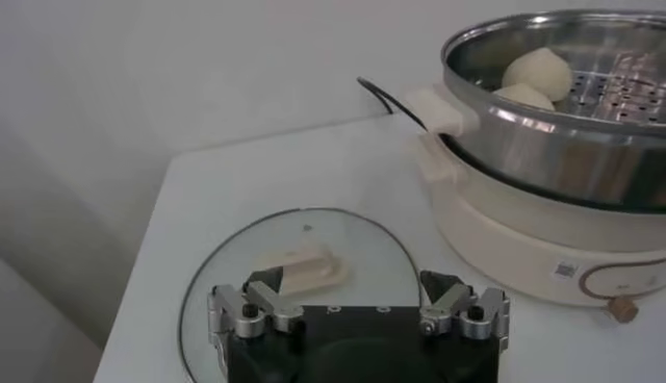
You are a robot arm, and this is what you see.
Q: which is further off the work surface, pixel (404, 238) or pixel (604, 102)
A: pixel (604, 102)
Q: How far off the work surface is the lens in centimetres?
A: 34.7 centimetres
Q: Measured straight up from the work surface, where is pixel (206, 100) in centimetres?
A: 9.1 centimetres
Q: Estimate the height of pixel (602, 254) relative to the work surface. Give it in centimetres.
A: 8.5 centimetres
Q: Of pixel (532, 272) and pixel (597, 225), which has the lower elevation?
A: pixel (532, 272)
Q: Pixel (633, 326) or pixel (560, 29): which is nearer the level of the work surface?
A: pixel (633, 326)
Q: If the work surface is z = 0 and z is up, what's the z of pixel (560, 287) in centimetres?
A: 3.5 centimetres
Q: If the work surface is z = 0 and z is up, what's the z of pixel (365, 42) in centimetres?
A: 14.3 centimetres
